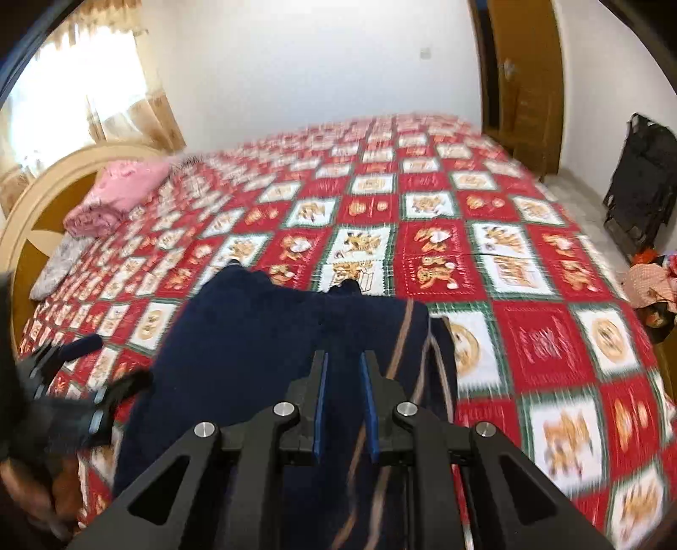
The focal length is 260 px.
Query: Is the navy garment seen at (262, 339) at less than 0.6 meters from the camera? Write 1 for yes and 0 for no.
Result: 1
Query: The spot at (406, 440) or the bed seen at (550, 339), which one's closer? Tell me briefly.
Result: Looks like the spot at (406, 440).
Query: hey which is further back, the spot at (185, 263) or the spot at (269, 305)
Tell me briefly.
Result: The spot at (185, 263), by depth.
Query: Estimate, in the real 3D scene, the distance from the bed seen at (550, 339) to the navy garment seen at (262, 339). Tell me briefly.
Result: About 0.272 meters.
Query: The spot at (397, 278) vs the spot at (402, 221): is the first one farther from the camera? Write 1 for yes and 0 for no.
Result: 0
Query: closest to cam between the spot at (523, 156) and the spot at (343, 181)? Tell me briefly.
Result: That's the spot at (343, 181).
